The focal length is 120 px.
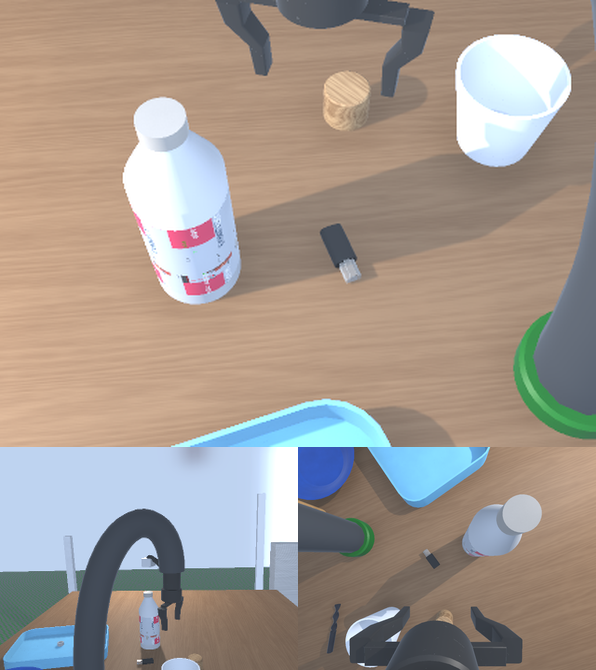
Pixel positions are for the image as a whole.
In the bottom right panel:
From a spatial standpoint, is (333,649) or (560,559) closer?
(560,559)

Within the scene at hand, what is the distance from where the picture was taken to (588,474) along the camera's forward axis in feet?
0.845

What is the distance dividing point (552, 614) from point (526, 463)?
1.143ft

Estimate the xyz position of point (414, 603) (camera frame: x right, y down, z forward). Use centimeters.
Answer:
(-7.6, 10.7, 27.8)

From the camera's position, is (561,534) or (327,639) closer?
(561,534)

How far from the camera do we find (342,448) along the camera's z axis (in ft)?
0.909

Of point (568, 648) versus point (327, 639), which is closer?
point (568, 648)

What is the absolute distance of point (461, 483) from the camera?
27.1 cm

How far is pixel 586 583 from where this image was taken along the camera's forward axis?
0.259 meters

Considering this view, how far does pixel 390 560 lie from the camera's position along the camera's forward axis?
0.918 feet

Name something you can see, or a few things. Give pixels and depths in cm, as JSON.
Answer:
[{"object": "plug", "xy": [431, 559], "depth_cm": 26.4}, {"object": "cylinder", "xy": [445, 616], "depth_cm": 24.2}, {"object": "plate", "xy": [323, 470], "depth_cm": 28.2}, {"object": "bottle", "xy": [508, 521], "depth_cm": 9.2}]

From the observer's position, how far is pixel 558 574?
262 millimetres

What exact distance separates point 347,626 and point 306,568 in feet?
0.581

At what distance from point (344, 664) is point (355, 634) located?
0.521 ft

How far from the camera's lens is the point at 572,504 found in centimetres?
25.9

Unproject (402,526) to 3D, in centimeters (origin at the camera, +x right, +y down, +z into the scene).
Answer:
(-10.6, -7.5, 27.8)

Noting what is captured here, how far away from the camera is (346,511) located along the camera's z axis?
0.284m

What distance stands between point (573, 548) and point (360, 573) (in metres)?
0.499
